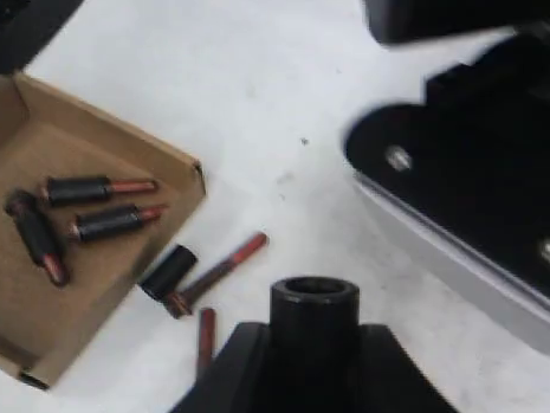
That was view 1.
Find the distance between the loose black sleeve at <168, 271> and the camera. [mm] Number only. 354
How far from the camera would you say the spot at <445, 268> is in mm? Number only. 126
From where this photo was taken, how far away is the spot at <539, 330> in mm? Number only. 123
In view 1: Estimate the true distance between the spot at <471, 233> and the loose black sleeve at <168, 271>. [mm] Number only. 257
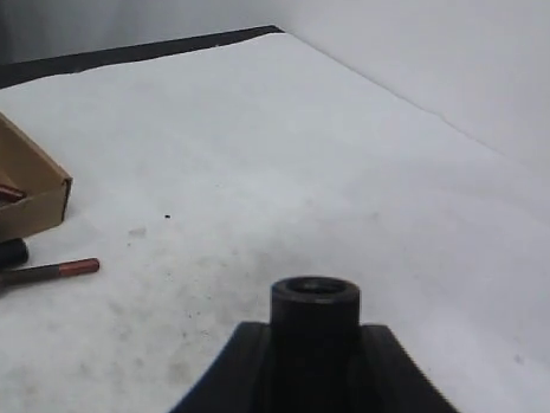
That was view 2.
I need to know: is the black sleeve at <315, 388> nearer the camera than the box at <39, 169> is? Yes
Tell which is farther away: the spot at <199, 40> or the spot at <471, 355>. spot at <199, 40>
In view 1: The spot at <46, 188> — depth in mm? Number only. 381
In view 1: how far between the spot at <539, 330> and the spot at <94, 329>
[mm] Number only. 281
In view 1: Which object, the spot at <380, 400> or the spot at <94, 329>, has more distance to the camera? spot at <94, 329>
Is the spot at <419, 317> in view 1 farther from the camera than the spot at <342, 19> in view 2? No
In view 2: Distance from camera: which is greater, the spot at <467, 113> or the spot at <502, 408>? spot at <467, 113>
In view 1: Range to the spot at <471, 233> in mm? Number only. 121
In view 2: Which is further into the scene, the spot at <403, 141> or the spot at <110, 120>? spot at <403, 141>
